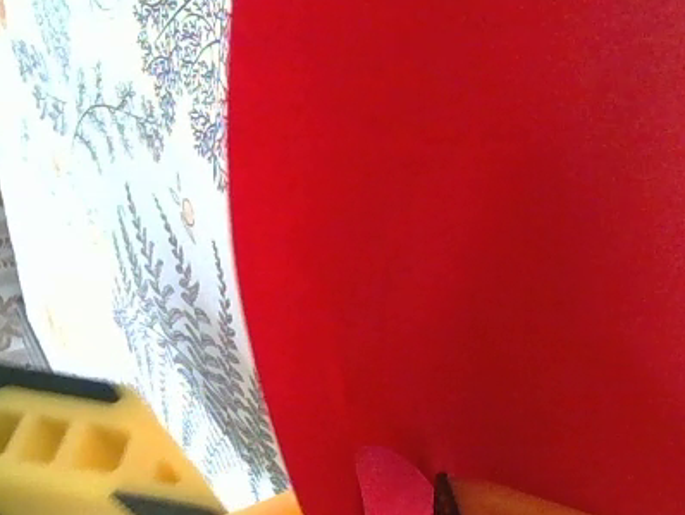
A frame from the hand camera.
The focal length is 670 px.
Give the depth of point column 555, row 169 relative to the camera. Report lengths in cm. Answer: 7.0
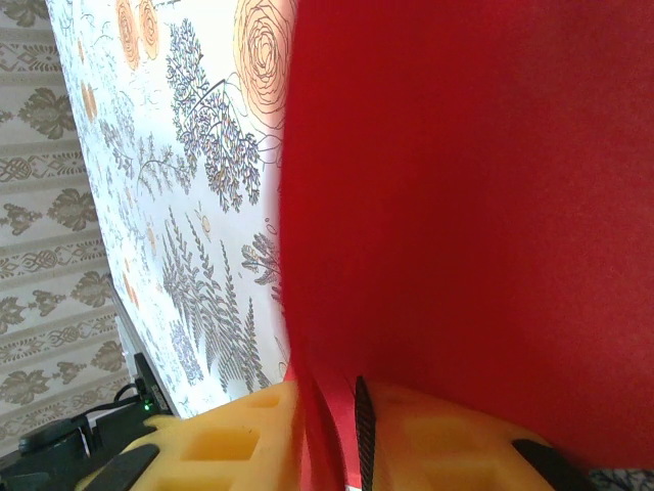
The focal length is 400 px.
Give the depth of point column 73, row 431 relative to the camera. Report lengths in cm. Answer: 38.6
